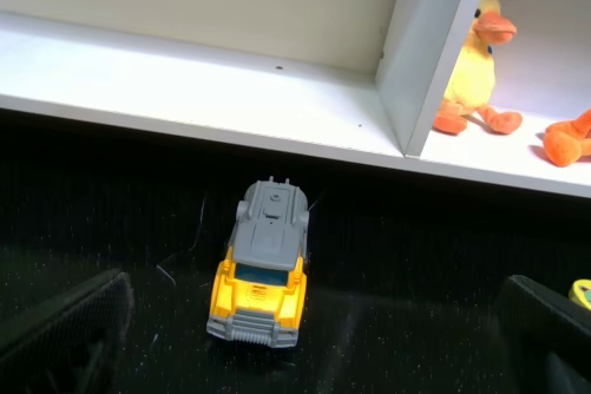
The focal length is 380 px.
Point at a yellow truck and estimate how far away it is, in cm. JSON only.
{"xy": [261, 280], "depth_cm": 23.5}
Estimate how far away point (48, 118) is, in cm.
29.7
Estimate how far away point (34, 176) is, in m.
0.357
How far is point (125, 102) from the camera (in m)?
0.306
